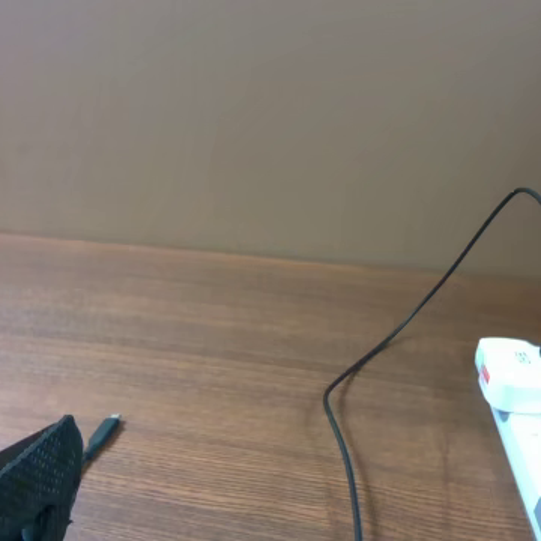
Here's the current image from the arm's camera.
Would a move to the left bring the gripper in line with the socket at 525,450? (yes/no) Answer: no
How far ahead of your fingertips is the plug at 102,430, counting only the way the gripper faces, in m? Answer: 0.190m
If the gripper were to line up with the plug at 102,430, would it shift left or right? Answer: left
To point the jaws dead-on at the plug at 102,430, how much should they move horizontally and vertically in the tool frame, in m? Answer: 0.152m to the left, 0.174m down
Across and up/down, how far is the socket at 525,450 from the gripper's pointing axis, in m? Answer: 0.136m to the right, 0.169m down
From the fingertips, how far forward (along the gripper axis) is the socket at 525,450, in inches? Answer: 6.7in
